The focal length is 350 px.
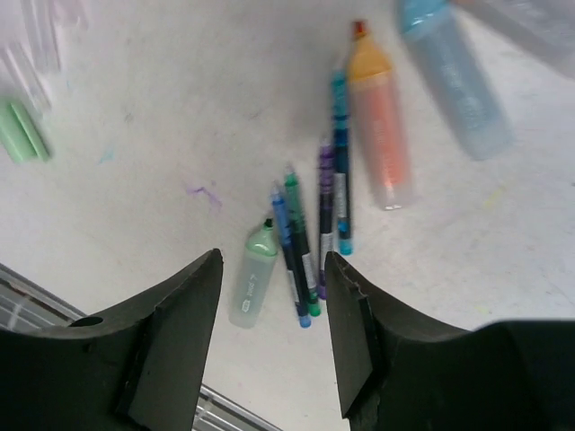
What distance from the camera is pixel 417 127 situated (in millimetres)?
196

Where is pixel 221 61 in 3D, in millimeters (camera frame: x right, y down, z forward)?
(-37, -89, 195)

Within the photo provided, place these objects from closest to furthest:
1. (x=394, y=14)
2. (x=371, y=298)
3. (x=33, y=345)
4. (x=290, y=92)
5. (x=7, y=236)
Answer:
1. (x=33, y=345)
2. (x=371, y=298)
3. (x=394, y=14)
4. (x=290, y=92)
5. (x=7, y=236)

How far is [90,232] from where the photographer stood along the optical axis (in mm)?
275

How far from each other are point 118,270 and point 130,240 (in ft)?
0.126

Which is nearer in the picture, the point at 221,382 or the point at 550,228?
the point at 550,228

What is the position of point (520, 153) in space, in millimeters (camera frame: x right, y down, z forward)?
(129, -38, 193)

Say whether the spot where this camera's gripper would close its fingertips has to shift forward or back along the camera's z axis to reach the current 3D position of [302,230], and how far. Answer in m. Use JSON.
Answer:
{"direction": "forward", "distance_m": 0.083}

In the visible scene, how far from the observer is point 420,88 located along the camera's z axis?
0.185m

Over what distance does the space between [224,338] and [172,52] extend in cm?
23.1

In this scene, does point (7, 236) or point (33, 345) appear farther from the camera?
point (7, 236)

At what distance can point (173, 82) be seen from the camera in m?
0.205

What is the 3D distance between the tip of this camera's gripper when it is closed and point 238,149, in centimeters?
9.7

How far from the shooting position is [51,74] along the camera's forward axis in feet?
0.704

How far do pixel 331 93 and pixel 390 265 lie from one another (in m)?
0.123

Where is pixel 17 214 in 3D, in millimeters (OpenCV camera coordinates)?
(-217, -5, 279)

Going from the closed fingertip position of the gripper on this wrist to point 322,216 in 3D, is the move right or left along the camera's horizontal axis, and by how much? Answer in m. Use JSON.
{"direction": "right", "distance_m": 0.029}

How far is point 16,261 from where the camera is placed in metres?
0.308

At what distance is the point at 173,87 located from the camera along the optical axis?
207 mm

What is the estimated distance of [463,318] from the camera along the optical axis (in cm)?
25.8

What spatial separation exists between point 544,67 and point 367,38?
0.291 ft

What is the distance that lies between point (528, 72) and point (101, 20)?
0.750 feet

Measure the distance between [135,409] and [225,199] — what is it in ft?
0.583

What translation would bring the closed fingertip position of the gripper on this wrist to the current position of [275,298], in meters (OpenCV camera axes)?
(-0.003, 0.045, 0.129)

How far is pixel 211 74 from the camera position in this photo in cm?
19.9

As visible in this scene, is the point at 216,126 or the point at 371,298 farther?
the point at 216,126

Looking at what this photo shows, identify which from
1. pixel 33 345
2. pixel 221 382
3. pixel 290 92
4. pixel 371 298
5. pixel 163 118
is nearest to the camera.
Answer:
pixel 33 345
